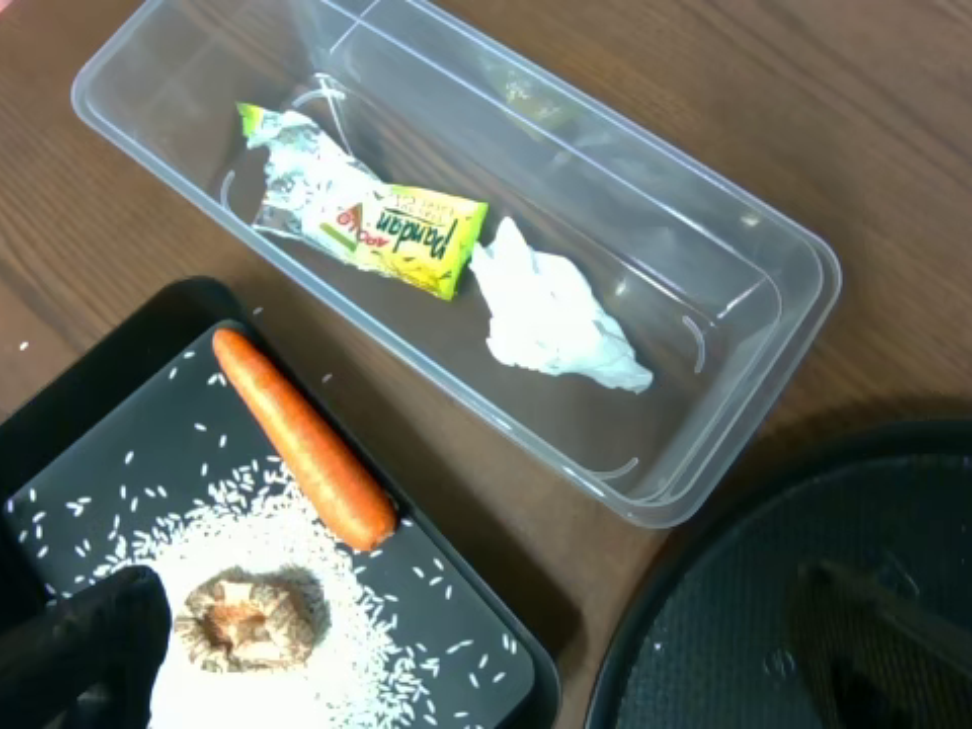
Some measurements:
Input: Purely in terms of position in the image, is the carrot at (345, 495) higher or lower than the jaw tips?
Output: higher
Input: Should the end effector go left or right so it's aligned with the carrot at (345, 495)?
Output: left
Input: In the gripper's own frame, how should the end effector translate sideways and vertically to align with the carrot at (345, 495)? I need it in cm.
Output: 6.3 centimeters to the left, 12.0 centimeters down
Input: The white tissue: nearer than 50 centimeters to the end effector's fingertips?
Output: yes
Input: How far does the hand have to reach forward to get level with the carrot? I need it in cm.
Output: roughly 18.2 centimeters
